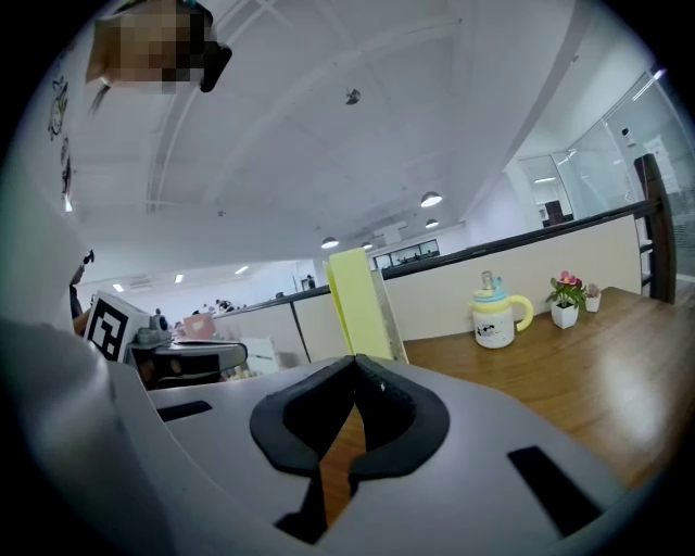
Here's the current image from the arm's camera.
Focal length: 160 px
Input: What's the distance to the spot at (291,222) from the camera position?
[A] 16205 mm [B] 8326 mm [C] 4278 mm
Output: [C]
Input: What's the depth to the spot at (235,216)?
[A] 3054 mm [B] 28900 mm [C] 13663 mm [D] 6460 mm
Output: [A]
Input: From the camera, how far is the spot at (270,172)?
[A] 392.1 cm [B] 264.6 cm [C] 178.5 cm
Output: [B]
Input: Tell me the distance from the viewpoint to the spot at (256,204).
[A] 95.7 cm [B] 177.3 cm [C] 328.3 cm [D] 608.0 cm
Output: [C]
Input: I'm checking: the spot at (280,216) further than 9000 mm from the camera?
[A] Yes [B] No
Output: [B]
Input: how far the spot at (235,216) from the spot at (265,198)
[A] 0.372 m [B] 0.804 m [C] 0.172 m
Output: [B]
